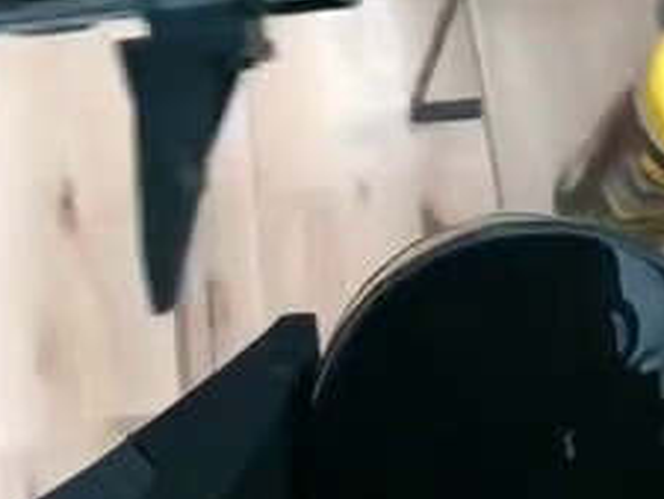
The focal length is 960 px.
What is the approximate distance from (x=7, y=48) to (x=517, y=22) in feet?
0.947

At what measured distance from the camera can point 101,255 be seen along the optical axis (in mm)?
500

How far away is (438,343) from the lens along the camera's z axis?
3.43 inches

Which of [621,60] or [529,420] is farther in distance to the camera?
[621,60]

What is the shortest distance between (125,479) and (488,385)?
0.033 m

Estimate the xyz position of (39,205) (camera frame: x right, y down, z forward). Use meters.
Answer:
(-0.147, -0.023, 0.506)

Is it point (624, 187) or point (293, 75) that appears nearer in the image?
point (624, 187)

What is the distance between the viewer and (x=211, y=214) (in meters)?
0.509

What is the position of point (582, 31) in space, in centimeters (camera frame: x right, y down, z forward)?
(10.4, -9.0, 38.3)

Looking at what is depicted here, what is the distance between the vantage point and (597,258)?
0.085 metres

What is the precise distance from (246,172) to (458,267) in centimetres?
43.4

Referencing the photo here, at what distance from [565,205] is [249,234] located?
20.3 centimetres

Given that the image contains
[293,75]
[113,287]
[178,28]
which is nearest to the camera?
[178,28]

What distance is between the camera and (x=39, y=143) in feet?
1.690

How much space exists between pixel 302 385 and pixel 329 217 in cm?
42.1

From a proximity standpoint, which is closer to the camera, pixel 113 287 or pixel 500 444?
pixel 500 444

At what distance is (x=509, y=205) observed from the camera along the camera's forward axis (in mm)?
361

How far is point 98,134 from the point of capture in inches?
20.40

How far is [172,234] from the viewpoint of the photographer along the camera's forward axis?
0.836 feet

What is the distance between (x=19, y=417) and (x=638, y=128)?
0.332 m

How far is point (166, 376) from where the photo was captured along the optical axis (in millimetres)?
485

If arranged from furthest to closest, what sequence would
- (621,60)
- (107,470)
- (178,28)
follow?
(621,60)
(178,28)
(107,470)

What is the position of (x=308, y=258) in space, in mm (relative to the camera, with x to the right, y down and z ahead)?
(-11, 4, 504)
